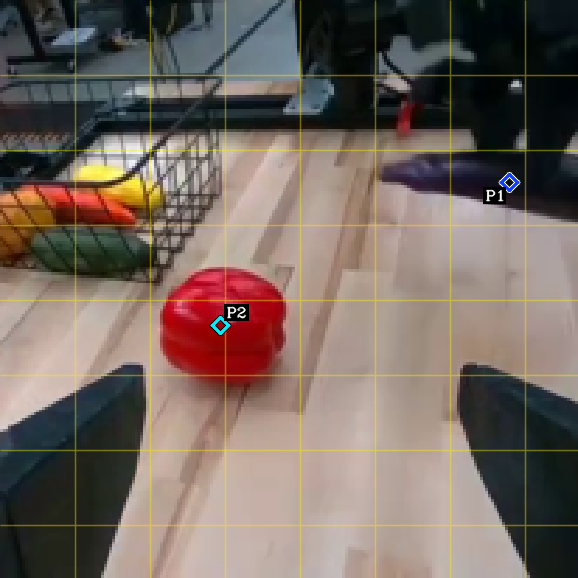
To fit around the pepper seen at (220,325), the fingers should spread 84 mm.
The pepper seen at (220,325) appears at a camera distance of 341 mm.
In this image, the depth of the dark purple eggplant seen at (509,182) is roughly 337 mm.
